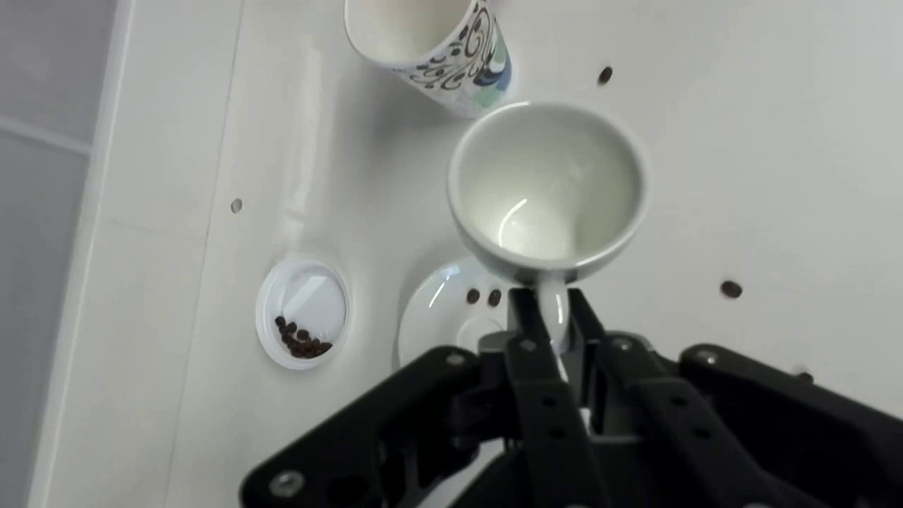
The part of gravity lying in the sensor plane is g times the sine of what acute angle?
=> about 24 degrees
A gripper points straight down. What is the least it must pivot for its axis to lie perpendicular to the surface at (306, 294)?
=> about 2 degrees
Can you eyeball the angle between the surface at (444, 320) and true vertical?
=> about 81 degrees
